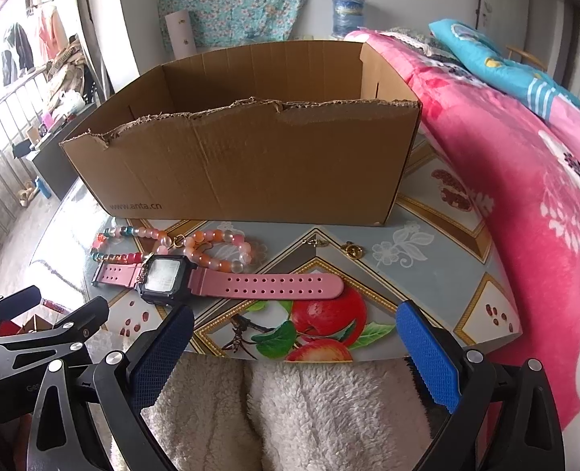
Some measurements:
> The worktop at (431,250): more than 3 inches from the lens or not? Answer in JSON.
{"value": true}
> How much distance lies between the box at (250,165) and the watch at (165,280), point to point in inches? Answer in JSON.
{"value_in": 4}
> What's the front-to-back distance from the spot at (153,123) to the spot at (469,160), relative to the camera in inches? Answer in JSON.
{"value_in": 6}
